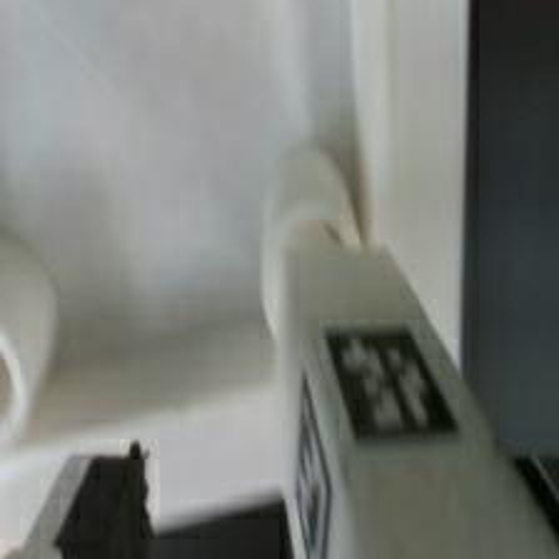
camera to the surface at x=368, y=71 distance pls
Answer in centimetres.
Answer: 11.3 centimetres
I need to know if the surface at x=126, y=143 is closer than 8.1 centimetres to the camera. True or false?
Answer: false
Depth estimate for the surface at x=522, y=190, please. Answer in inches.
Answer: 5.9 inches
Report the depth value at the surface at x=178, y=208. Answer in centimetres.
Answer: 14.6 centimetres
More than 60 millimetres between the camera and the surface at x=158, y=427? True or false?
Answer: true
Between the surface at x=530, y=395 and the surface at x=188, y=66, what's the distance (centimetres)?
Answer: 16.4 centimetres
